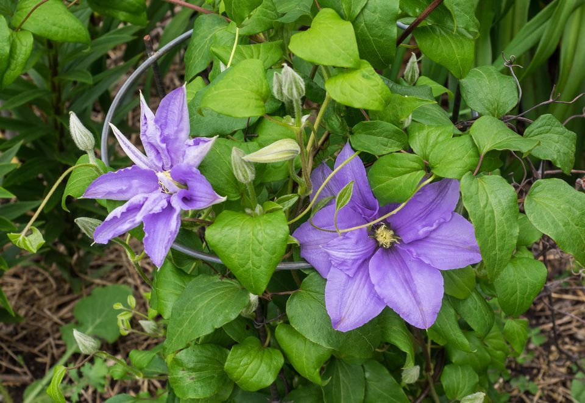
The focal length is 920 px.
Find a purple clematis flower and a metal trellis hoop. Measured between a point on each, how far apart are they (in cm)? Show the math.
Purple clematis flower: pixel (386, 248), depth ≈ 68.3 cm
Metal trellis hoop: pixel (107, 134), depth ≈ 71.1 cm
Difference across the image ≈ 22.9 cm
Depth difference = 71.1 − 68.3 = 2.8 cm
Distance = √(difference across the image² + depth difference²) = √(22.9² + 2.8²) = 23.1 cm
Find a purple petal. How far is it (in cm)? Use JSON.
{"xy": [407, 286], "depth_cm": 66.0}
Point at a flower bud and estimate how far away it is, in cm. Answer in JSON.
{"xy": [275, 152], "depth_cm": 60.3}
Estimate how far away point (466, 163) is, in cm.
62.7
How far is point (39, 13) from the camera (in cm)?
76.8
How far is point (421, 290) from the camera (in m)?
0.658
